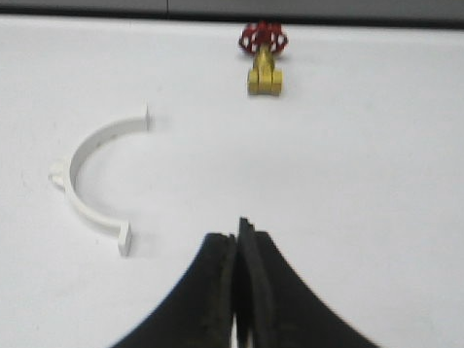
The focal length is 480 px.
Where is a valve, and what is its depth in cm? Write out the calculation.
Position in the image: (264, 40)
Opposite edges: (261, 92), (264, 21)
Size in pixels = sqrt((264 - 261)^2 + (92 - 21)^2) = 71 px
Real size: about 7.3 cm
Depth = focal length * real size / size in pixels = 480 * 7.3 / 71 = 49.4 cm
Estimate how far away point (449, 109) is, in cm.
47.9
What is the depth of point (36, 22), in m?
0.55
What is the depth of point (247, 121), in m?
0.46
